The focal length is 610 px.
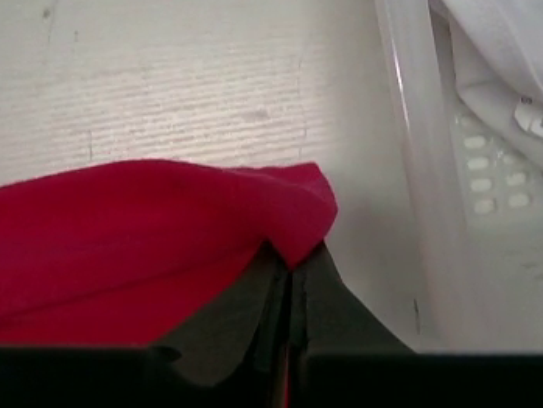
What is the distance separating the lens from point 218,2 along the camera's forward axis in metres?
0.259

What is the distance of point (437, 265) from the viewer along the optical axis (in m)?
0.161

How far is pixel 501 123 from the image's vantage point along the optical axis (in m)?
0.241

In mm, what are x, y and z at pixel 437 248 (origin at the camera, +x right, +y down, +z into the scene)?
(44, 12, 160)

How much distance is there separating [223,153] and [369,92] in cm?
6.8

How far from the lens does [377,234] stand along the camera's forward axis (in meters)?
0.262

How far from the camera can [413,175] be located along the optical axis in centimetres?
16.0

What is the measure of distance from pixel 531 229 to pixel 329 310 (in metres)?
0.198

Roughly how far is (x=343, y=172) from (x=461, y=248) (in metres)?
0.106

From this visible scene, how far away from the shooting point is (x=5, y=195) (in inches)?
9.76

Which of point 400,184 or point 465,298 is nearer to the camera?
point 465,298

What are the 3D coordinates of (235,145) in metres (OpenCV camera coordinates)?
(-0.015, -0.025, 0.261)

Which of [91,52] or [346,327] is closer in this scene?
[346,327]

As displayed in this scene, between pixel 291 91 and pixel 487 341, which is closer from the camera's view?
pixel 487 341

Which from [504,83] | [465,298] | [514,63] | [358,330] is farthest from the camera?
[504,83]

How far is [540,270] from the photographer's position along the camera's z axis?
0.229m

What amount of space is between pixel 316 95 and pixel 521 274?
11.1 centimetres

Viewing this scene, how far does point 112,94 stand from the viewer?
0.851ft

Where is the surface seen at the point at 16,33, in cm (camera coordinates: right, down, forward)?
(-10.6, -7.1, 25.8)

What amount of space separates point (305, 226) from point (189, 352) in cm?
6.9

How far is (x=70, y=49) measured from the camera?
0.259 m

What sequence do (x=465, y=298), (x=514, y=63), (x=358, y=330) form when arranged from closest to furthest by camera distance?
1. (x=358, y=330)
2. (x=465, y=298)
3. (x=514, y=63)

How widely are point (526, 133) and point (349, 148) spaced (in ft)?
0.240
